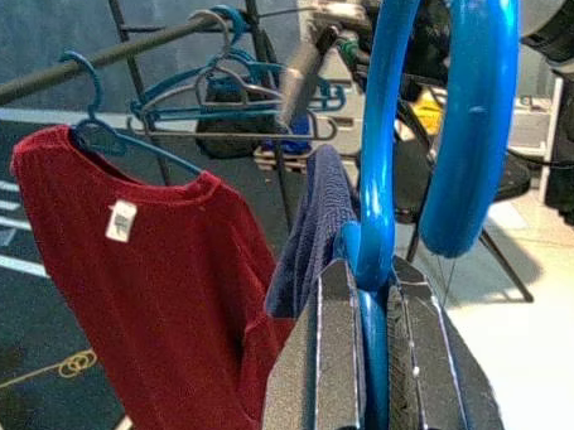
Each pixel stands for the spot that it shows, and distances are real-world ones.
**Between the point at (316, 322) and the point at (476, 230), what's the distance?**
Approximately 2.9 centimeters

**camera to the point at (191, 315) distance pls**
Approximately 59.4 centimeters

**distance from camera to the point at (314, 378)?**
Approximately 7.2 centimeters

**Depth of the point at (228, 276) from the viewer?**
Approximately 58.2 centimeters

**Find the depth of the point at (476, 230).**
Approximately 7.5 centimeters

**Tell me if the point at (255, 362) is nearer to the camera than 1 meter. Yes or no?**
Yes

